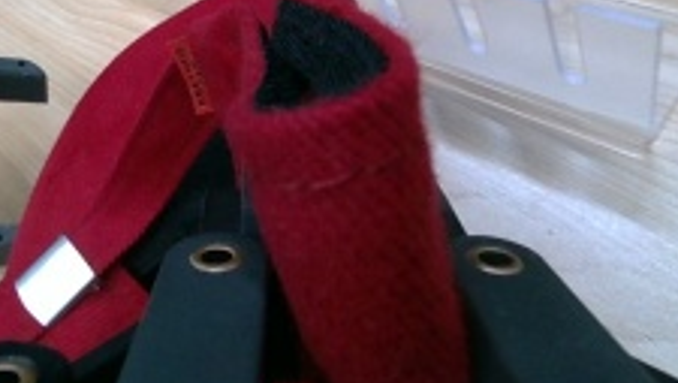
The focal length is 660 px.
**Question:** How far away from the viewer does point <607, 107> sit? Report lengths in inches. Number only.
**Answer:** 9.7

**Question:** i need the depth for the red fabric at pixel <351, 224>
Report lengths in inches. Number only.
**Answer:** 2.5

**Question:** Which of point <122, 37> and point <558, 179> is at the front, depth-wise?
**Answer:** point <558, 179>

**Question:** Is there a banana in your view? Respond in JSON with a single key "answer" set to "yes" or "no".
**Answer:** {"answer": "no"}

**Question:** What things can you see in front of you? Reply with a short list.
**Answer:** Red fabric item, red strap with metal clasp, clear plastic container, wooden surface

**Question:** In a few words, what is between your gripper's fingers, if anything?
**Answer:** A folded piece of red fabric

**Question:** how far away is point <489, 7> from the red fabric at pixel <351, 224>
Report lengths in inches. Number only.
**Answer:** 7.5

